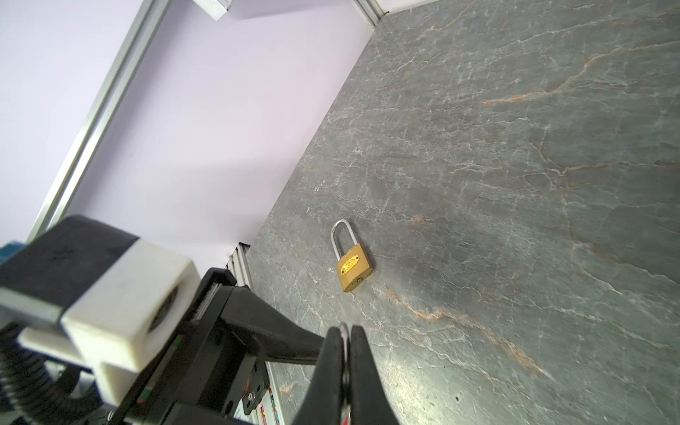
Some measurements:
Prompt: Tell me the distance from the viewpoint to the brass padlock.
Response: around 35.1 cm

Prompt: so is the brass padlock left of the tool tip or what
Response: nope

